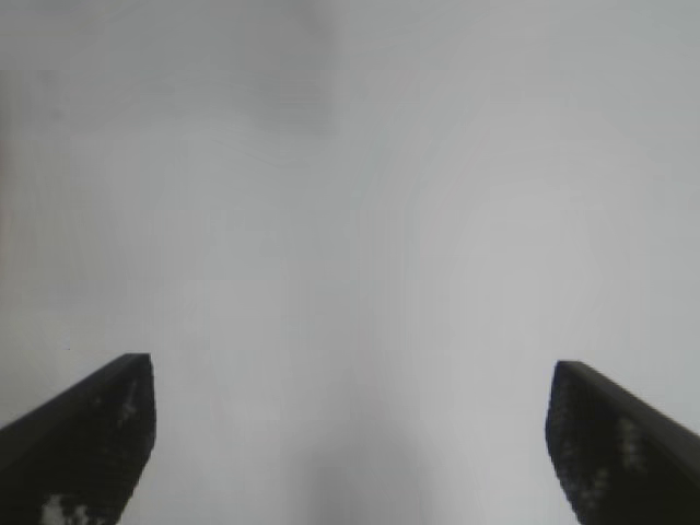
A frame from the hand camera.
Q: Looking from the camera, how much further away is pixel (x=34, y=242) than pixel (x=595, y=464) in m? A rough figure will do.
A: 0.17m more distance.
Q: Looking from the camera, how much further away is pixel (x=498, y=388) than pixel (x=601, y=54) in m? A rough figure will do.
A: 0.04m more distance.
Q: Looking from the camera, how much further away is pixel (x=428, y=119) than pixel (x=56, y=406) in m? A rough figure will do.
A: 0.17m more distance.
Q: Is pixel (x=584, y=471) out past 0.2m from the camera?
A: no
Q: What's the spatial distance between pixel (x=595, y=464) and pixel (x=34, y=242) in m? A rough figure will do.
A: I'd say 0.26m.
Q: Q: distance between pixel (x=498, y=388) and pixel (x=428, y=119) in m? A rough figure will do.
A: ~0.15m
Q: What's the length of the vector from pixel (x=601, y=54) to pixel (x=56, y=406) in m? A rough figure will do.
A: Looks like 0.26m.
